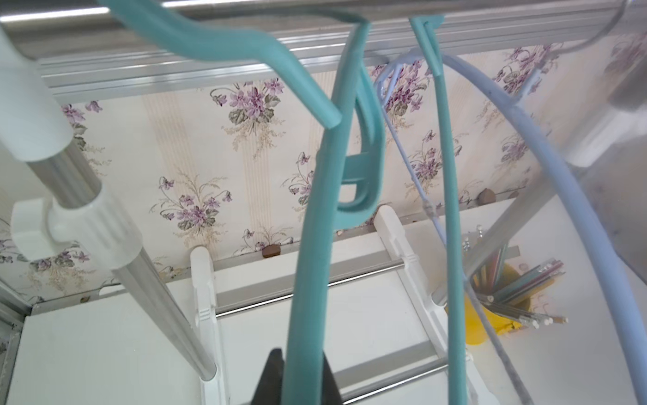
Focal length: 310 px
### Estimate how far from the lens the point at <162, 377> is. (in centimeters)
45.9 cm

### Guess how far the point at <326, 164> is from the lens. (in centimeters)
8.3 cm

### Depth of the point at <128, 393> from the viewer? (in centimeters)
44.0 cm

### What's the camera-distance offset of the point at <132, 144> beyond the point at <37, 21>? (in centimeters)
28.9 cm

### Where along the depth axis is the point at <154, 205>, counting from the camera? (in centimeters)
45.4 cm

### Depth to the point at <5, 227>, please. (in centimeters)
39.1 cm

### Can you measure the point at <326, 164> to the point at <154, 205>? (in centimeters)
45.2 cm

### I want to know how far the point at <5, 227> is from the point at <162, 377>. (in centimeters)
29.5 cm

